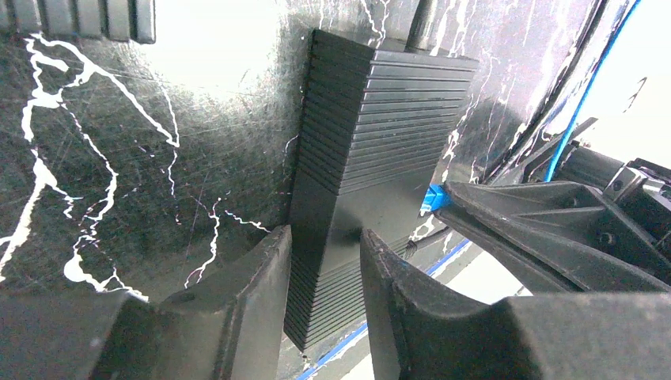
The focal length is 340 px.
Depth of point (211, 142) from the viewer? 10.9 cm.
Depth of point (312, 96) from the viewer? 12.0 cm.
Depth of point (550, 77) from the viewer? 27.9 cm.
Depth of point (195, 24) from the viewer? 8.9 cm.
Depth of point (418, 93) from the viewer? 12.2 cm.
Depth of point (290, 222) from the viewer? 14.5 cm.
